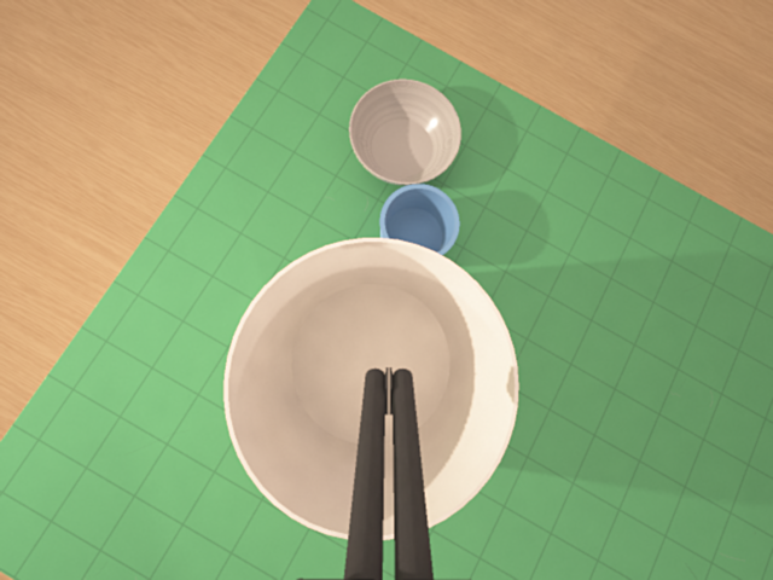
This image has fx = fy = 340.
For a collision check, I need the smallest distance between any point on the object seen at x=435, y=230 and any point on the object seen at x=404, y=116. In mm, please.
8 mm.
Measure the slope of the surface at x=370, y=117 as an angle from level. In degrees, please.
50°.
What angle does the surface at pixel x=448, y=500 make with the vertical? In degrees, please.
2°.
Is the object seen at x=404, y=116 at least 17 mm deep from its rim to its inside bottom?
Yes.
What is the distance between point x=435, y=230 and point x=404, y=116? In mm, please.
125 mm.
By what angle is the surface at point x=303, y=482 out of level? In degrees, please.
88°.
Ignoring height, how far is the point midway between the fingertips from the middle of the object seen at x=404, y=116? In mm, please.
215 mm.
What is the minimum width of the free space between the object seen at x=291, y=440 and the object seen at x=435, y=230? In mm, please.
15 mm.
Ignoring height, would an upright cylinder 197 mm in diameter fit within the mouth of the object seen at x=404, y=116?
No.
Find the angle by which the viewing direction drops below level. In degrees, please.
82°.
